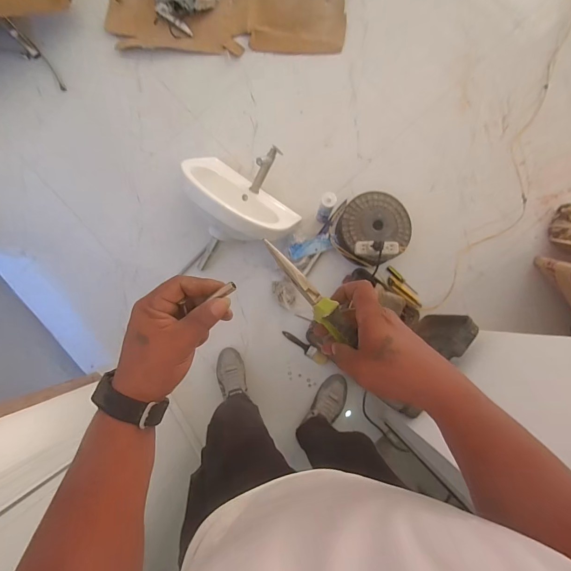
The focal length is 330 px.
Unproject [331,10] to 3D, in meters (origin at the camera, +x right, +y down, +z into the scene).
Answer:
(0.203, -1.221, 1.503)

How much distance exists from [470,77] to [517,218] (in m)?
0.71

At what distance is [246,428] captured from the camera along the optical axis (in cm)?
66.6

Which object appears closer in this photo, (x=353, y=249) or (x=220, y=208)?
(x=220, y=208)

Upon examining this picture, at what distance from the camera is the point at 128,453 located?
294 millimetres

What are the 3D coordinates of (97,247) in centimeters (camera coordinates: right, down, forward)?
(-75.6, -15.1, 132.5)

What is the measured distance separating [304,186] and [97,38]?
1.11m

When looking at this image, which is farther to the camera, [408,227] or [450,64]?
[450,64]

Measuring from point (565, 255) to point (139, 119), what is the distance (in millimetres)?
1715

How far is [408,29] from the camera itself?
1546mm

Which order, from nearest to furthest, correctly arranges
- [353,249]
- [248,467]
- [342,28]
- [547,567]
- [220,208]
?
[547,567]
[248,467]
[220,208]
[353,249]
[342,28]

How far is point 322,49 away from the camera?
146.7cm

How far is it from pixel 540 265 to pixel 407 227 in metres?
0.55

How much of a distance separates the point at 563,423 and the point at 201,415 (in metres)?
1.01

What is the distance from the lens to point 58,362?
54.11 inches

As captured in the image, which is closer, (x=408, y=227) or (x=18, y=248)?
(x=408, y=227)

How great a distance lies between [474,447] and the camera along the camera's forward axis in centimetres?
30.2

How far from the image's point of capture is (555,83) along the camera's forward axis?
1540 millimetres

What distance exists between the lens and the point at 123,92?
1406 mm

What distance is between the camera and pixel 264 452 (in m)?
0.65

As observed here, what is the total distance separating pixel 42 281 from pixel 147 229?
48.8 cm

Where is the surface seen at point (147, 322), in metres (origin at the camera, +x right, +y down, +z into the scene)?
(-0.125, 0.034, 0.299)

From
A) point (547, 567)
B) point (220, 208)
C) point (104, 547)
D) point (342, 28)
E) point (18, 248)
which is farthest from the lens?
point (342, 28)
